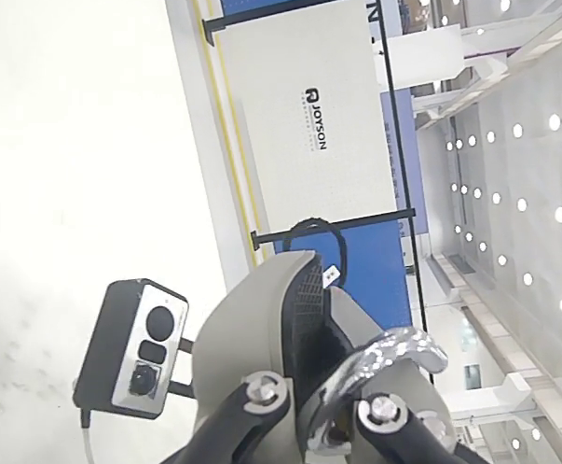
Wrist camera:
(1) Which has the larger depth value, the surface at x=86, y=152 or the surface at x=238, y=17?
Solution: My answer is the surface at x=238, y=17.
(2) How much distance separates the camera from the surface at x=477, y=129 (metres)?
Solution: 8.47 metres from the camera.
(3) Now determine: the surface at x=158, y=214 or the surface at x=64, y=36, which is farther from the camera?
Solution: Farther: the surface at x=158, y=214
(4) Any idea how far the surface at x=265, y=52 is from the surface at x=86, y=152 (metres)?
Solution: Looks like 2.75 metres.
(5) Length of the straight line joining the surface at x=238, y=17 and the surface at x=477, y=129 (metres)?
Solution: About 6.86 metres apart.
